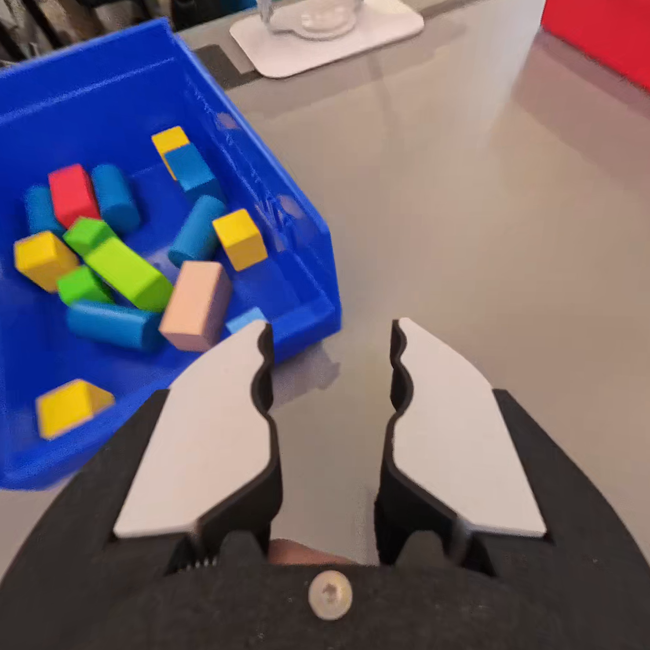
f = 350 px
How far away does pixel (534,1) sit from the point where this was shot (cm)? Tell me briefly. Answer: Looks like 47.6 centimeters.
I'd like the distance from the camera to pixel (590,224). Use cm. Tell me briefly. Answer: Close to 29.0 centimeters.
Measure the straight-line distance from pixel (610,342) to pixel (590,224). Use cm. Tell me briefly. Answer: About 11.0 centimeters, straight-line.
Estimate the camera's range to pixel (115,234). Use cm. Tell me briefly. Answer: Maybe 31.9 centimeters.
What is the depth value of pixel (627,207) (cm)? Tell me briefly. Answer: 29.4 centimeters or so.
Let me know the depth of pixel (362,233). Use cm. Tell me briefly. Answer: 31.2 centimeters, roughly.
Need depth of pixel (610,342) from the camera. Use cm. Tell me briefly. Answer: Roughly 23.7 centimeters.
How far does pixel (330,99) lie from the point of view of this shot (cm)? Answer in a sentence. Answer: Its depth is about 41.7 centimeters.
